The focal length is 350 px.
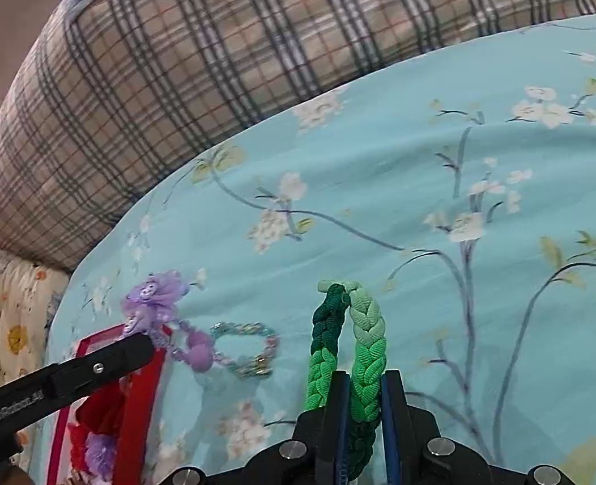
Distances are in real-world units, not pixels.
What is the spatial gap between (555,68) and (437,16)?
0.540 ft

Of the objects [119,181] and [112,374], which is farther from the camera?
[119,181]

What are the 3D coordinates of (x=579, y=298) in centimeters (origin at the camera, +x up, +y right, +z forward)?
(-2.2, 13.1, 12.4)

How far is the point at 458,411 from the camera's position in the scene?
0.136 metres

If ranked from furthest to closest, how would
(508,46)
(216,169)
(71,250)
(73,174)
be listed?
(71,250) > (73,174) > (216,169) > (508,46)

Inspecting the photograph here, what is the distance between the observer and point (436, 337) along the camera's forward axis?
17.1cm

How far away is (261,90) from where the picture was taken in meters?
0.388

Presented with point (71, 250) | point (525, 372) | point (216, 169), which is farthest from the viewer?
point (71, 250)

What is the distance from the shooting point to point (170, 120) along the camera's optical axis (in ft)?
1.373

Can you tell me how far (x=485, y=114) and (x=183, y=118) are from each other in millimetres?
349

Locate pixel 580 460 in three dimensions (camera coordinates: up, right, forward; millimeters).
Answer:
(-82, 107, 82)

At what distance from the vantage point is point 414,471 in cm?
6.2

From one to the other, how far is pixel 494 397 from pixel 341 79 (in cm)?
36.2

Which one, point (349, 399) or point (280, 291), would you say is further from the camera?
point (280, 291)

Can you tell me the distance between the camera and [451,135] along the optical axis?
0.235 m

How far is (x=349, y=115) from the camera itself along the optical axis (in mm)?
331

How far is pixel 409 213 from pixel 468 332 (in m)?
0.100

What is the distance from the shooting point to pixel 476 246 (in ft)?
0.602

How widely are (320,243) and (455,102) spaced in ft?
0.537

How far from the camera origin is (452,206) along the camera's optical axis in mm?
210

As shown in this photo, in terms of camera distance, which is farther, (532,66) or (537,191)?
(532,66)

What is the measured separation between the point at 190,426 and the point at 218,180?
0.830 ft

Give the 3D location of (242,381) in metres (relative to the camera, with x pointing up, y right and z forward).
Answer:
(-0.101, -0.044, 0.245)
